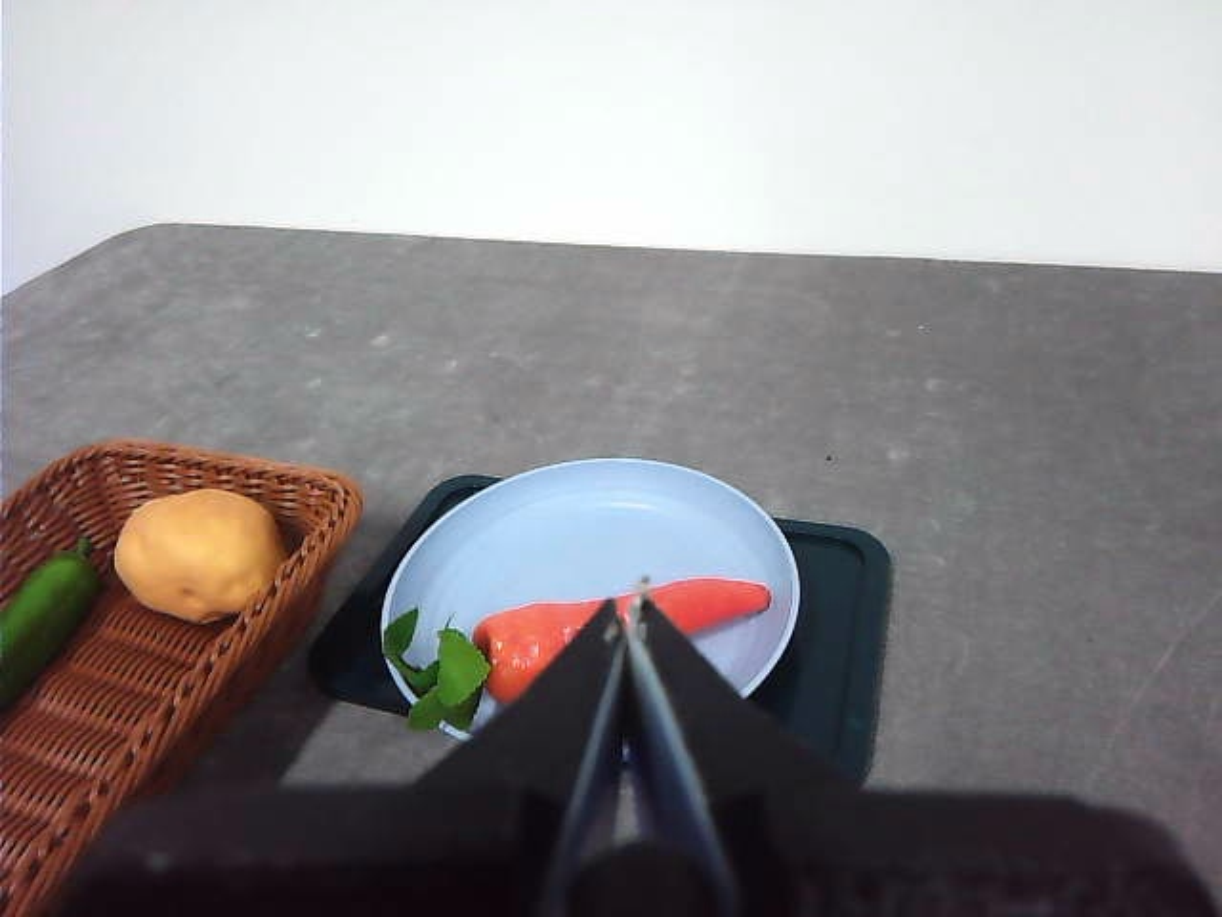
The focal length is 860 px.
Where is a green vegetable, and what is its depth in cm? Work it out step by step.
Location: (39, 612)
Edges: (11, 598), (65, 644)
Size in pixels = √((65 − 11)² + (644 − 598)²) = 71 px
Physical size ≈ 3.3 cm
Depth = focal length × physical size / size in pixels = 860 × 3.3 / 71 = 40.0 cm
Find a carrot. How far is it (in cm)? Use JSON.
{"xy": [543, 631], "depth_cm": 37.4}
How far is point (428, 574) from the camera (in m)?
0.441
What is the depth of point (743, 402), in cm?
58.1
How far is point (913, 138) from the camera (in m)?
0.674
